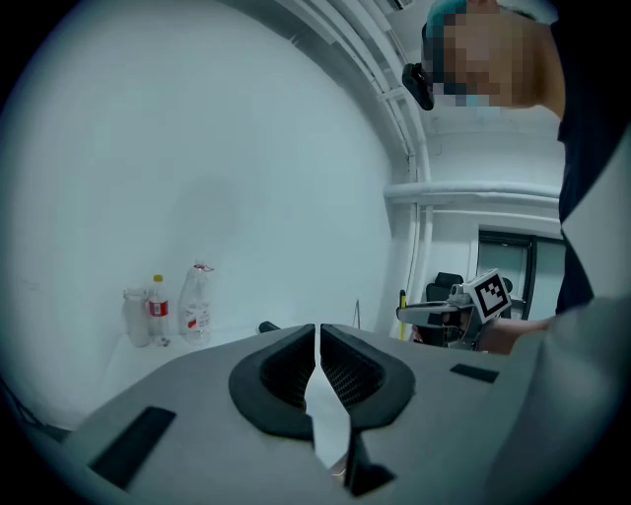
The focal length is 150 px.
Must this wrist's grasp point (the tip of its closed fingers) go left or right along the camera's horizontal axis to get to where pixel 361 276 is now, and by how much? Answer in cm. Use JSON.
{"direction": "right", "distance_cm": 43.3}

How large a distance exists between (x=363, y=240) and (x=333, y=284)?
55.4 cm

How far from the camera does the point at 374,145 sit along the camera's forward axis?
1453mm

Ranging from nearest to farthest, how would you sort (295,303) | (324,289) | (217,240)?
(217,240) < (295,303) < (324,289)

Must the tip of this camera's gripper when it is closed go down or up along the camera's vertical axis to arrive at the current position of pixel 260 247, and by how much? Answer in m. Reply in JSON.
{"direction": "up", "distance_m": 0.074}

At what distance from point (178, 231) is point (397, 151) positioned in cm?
270.5

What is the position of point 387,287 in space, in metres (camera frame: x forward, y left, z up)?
(1.968, -1.007, -0.515)

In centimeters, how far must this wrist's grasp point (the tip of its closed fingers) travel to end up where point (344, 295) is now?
120.7

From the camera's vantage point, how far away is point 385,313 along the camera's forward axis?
6.390 ft

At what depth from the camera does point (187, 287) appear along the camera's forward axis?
44.1cm

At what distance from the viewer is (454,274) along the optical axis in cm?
140.3

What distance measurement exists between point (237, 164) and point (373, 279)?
5.443 ft

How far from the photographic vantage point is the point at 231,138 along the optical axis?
0.49 m

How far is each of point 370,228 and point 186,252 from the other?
147.8 cm

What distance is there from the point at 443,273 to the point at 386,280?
0.75m

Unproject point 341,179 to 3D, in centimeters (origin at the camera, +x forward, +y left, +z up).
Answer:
(106.6, -18.7, 55.7)

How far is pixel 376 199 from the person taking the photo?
1534 mm

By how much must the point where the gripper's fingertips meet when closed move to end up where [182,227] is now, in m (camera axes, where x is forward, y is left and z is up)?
(0.314, 0.491, 0.140)

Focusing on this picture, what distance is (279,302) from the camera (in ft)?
2.57

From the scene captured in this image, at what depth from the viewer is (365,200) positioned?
135.7 cm

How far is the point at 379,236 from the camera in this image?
1662 millimetres

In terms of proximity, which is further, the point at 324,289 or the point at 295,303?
the point at 324,289

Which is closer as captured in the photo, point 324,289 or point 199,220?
point 199,220

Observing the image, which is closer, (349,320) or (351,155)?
(351,155)

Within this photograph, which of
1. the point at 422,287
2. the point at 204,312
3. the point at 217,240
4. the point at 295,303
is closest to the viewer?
the point at 204,312

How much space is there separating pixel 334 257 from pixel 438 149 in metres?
2.17

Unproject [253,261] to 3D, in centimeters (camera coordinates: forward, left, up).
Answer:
(65.6, 29.3, -4.9)
